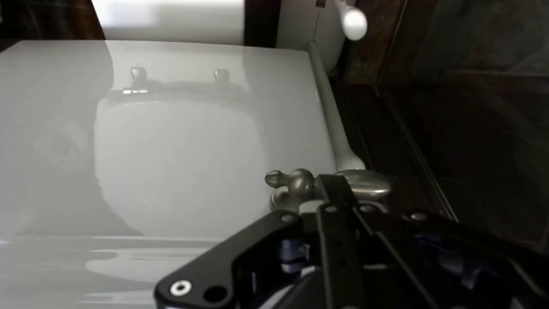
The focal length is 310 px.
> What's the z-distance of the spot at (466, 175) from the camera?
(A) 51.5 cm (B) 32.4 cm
A
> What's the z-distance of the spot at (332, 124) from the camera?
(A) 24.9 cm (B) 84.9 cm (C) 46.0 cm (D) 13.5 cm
C
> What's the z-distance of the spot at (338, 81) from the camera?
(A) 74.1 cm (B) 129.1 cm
A
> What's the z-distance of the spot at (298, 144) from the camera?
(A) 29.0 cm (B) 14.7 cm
A
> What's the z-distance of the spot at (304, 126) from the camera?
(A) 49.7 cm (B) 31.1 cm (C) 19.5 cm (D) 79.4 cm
B
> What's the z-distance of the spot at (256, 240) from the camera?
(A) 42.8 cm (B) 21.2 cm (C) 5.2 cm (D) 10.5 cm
D
